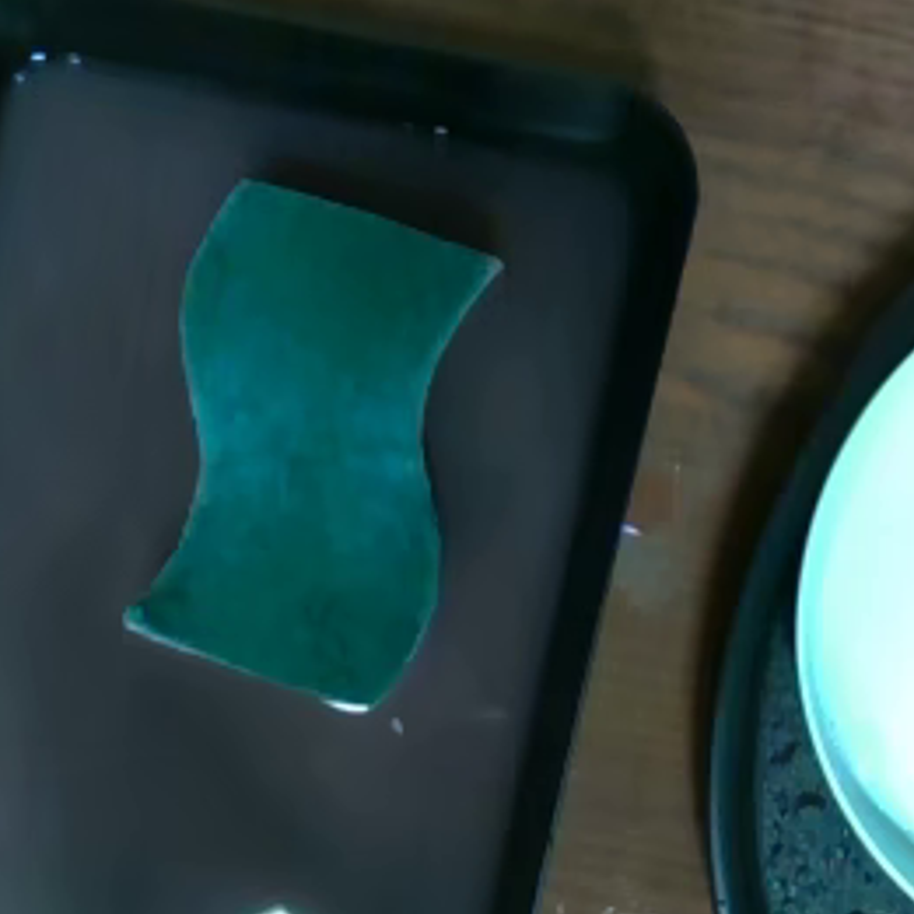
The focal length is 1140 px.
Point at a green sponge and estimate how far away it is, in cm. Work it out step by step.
Location: (327, 295)
Edge pixels: (264, 677), (354, 213)
Size in the image = sqrt((354 - 264)^2 + (677 - 213)^2) = 473 px
True size: about 11.2 cm
Depth = focal length * true size / size in the image = 1140 * 11.2 / 473 = 27.0 cm
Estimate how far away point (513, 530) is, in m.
0.301
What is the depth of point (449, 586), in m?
0.302
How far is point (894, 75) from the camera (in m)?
0.292
